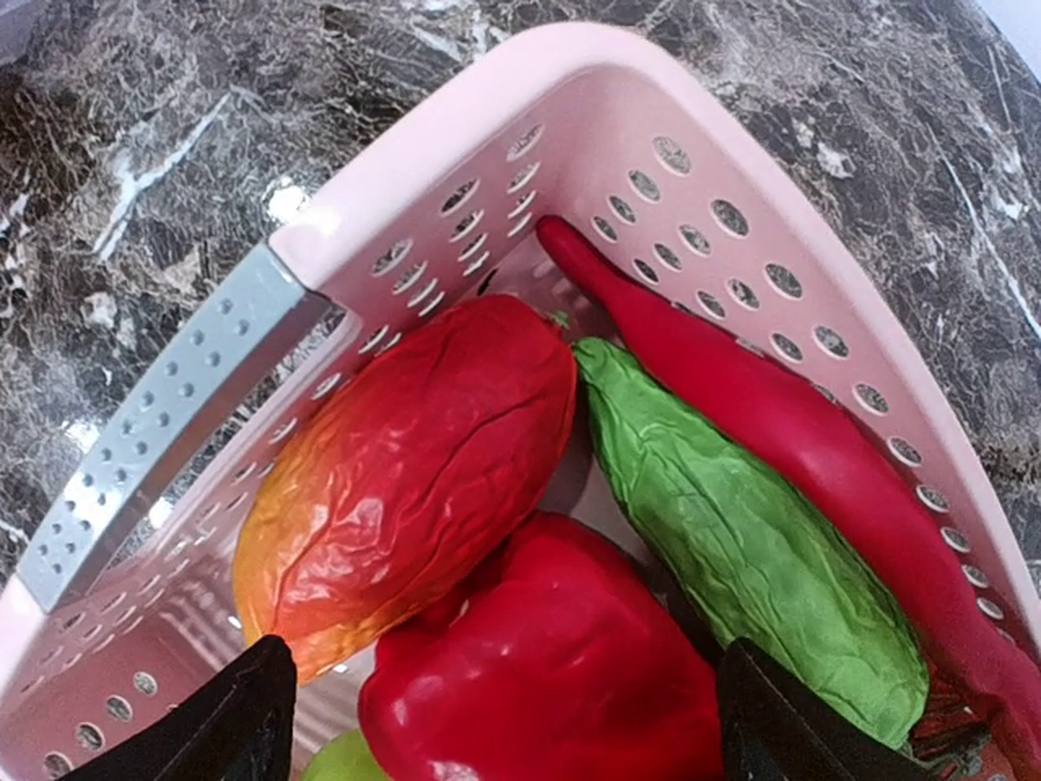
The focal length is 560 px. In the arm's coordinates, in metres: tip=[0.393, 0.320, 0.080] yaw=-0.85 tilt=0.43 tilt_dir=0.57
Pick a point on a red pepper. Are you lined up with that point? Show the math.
Red pepper: pixel (561, 676)
Going straight down, the gripper lands at: (507, 674)
Gap right in the picture ≈ 0.010 m
Gap up in the picture ≈ -0.001 m
Picture right, in the arm's axes = (cos(yaw), sin(yaw)) = (cos(-0.85), sin(-0.85)) = (0.660, -0.751)
Picture up, in the arm's axes = (-sin(yaw), cos(yaw)) = (0.751, 0.660)
Move = gap right · picture right + gap up · picture up = 0.010 · (0.660, -0.751) + (-0.001) · (0.751, 0.660) = (0.006, -0.008) m
Goal = tip + move = (0.393, 0.320) + (0.006, -0.008) = (0.399, 0.312) m
Length of the move = √(0.006² + (-0.008)²) = 0.010 m
Lined up (within 0.02 m)? 0.010 < 0.02, so yes
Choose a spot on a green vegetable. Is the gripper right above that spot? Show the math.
Green vegetable: pixel (753, 554)
Going straight down, the gripper lands at: (507, 674)
Gap right in the picture ≈ 0.054 m
Gap up in the picture ≈ 0.016 m
Picture right, in the arm's axes = (cos(yaw), sin(yaw)) = (cos(-0.85), sin(-0.85)) = (0.660, -0.751)
Picture up, in the arm's axes = (-sin(yaw), cos(yaw)) = (0.751, 0.660)
Move = gap right · picture right + gap up · picture up = 0.054 · (0.660, -0.751) + 0.016 · (0.751, 0.660) = (0.048, -0.030) m
Goal = tip + move = (0.393, 0.320) + (0.048, -0.030) = (0.441, 0.290) m
Length of the move = √(0.048² + (-0.030)²) = 0.057 m
Lined up (within 0.02 m)? 0.057 ≥ 0.02, so no
